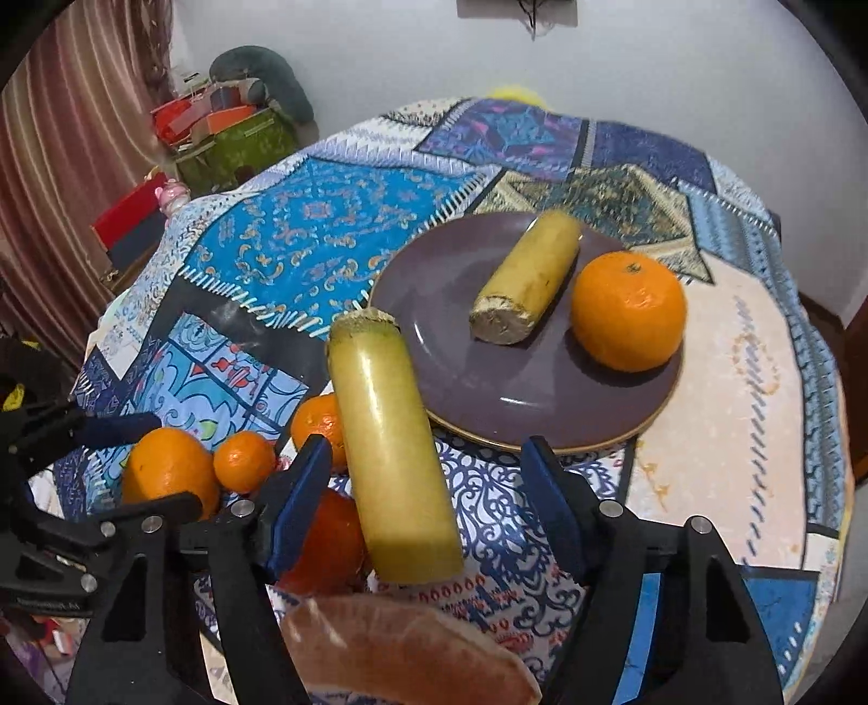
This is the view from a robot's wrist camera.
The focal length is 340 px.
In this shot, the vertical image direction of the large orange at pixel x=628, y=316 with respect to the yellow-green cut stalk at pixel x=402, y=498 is up.
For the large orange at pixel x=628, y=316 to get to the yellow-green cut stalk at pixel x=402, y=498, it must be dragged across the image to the left.
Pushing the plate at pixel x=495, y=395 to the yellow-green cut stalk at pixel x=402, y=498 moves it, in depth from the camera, closer
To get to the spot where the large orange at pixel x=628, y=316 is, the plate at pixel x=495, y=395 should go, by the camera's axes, 59 mm right, 37 mm up and 31 mm back.
